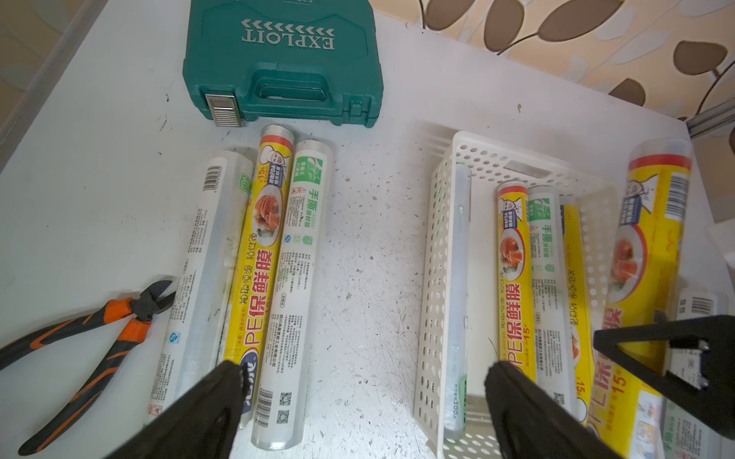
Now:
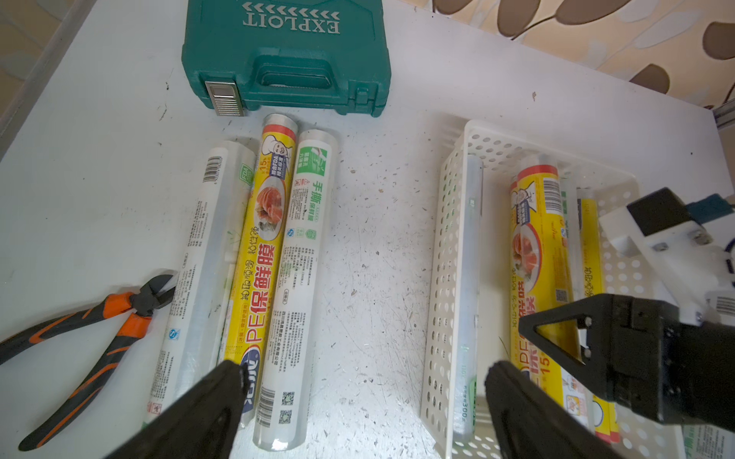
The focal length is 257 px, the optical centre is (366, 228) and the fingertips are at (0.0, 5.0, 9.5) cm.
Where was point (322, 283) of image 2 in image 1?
[318, 287]
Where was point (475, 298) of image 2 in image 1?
[464, 300]
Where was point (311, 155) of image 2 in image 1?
[308, 164]
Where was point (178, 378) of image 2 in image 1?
[178, 381]
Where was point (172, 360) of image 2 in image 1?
[172, 363]
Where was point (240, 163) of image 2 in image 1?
[239, 172]
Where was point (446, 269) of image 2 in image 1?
[437, 272]
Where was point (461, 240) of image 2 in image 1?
[450, 245]
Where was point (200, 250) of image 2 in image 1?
[200, 256]
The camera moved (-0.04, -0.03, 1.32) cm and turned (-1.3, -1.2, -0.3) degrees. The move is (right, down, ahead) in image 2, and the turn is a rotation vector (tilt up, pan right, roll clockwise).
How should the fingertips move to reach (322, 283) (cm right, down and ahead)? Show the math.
Match in image 1: (318, 287)
Lens distortion: small
Corrected for the turn = (318, 287) rotated by (1.3, 1.2, 0.3) degrees = (323, 280)
Shift in y = 280 - 283 = -3 px, too small to triangulate
Estimated depth ≈ 30.6 cm
Right of the camera ≈ -5.2 cm
Down from the camera ≈ 6.1 cm
Offset = (right, down, depth) - fingertips = (-5.2, 6.1, 30.6) - (0.0, 5.0, 9.5) = (-5.2, 1.1, 21.1) cm
Between the fingers? no
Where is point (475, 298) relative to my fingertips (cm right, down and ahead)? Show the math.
Match in image 1: (464, 300)
Lens distortion: small
Corrected for the turn = (464, 300) rotated by (1.3, 1.2, 0.3) degrees = (469, 295)
Shift in x = 469 - 475 = -6 px, too small to triangulate
Estimated depth ≈ 28.4 cm
Right of the camera ≈ 12.0 cm
Down from the camera ≈ 7.3 cm
Offset = (right, down, depth) - fingertips = (12.0, 7.3, 28.4) - (0.0, 5.0, 9.5) = (12.0, 2.3, 18.9) cm
Between the fingers? no
